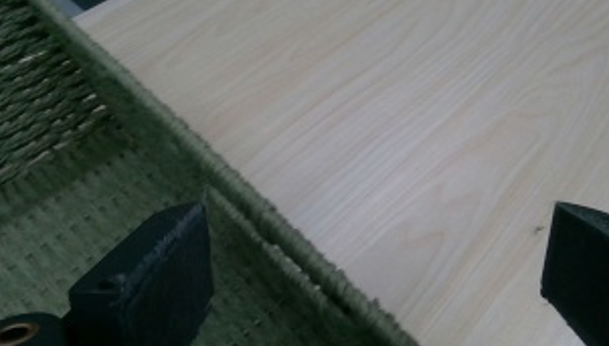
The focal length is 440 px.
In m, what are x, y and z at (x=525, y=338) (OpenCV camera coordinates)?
(0.122, 0.092, 0.229)

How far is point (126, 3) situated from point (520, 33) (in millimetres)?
350

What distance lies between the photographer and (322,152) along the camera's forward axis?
30.8cm

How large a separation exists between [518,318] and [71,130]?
30.9 cm

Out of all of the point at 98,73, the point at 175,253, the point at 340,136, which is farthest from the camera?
the point at 340,136

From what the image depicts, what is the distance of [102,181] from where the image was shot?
0.298m

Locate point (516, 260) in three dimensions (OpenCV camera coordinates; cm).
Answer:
(12.9, 5.3, 25.5)

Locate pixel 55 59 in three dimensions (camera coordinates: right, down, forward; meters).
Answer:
(-0.147, -0.067, 0.275)

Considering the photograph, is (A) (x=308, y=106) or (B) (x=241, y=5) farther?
(B) (x=241, y=5)

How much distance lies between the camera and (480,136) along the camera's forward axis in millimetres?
308

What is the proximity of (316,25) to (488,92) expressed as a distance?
0.156m

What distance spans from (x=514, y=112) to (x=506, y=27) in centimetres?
9.9

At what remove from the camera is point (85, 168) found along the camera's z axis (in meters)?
0.306

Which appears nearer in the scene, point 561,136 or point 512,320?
point 512,320

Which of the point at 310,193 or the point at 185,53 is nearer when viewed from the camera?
the point at 310,193

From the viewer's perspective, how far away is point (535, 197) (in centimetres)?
27.8

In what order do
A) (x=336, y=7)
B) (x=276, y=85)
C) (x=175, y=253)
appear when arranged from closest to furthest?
1. (x=175, y=253)
2. (x=276, y=85)
3. (x=336, y=7)

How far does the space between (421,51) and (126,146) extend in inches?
9.43

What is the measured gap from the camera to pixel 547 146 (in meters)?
0.300

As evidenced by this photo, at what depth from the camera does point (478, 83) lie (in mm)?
338

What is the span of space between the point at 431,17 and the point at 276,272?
287mm

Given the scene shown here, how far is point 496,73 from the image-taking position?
343mm

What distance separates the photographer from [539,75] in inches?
13.39
